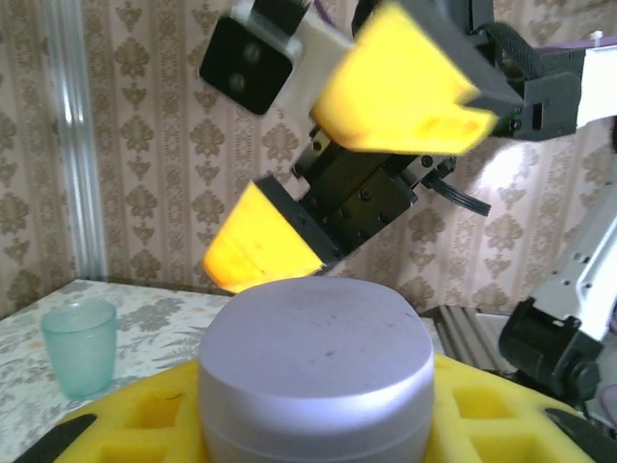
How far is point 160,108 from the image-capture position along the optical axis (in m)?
0.70

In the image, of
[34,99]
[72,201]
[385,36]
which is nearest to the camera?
[385,36]

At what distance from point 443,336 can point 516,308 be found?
9.33 inches

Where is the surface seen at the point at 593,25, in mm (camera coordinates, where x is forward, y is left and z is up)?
(591, -447, 328)

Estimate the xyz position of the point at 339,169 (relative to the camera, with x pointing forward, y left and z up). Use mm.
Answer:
(196, -15, 33)

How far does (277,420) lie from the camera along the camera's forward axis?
46 millimetres

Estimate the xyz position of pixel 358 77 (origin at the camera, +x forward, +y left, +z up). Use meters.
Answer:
(0.095, -0.012, 0.039)

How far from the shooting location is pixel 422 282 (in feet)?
2.40

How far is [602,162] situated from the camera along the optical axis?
2.086 ft

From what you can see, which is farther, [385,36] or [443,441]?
[385,36]

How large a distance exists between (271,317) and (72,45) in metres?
0.82

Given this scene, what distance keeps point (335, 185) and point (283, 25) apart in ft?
0.27

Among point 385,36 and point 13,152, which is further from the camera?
point 13,152

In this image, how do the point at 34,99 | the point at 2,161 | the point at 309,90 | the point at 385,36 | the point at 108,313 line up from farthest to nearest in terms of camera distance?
the point at 34,99
the point at 2,161
the point at 108,313
the point at 309,90
the point at 385,36

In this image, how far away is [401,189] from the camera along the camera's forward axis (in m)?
0.18

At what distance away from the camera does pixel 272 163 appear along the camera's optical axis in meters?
0.71

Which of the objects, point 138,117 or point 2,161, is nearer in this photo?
point 2,161

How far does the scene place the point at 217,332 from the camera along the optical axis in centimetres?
6.3

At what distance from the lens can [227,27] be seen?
0.571 feet

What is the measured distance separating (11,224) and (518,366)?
2.533 ft

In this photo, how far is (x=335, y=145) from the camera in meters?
0.20

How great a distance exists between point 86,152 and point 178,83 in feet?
0.77

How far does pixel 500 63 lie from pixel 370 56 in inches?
7.39
